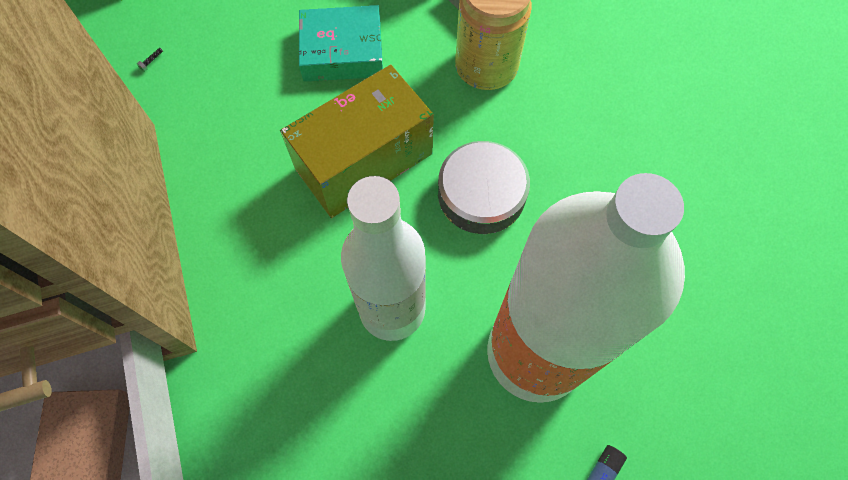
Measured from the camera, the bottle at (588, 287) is 0.326 meters away.
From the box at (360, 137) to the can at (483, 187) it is 0.120 meters.
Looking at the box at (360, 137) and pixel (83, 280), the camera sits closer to pixel (83, 280).
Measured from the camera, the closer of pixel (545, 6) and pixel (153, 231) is pixel (153, 231).
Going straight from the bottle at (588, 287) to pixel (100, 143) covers 0.371 meters.
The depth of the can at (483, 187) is 0.597 meters.
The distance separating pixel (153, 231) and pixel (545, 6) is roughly 0.470 meters.
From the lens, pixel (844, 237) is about 0.616 meters away.
